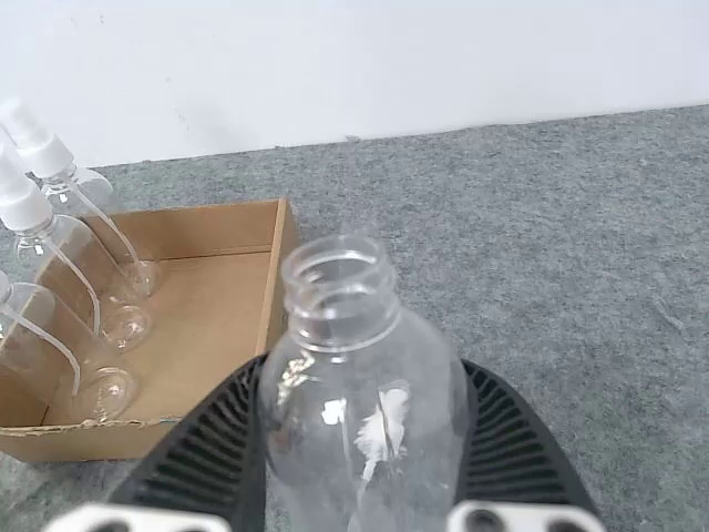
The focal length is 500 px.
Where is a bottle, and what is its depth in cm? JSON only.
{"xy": [362, 388], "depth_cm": 9.9}
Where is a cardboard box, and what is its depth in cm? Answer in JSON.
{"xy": [215, 307], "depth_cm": 34.7}
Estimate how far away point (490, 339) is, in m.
0.31
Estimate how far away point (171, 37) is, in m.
0.39
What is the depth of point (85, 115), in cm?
44.3
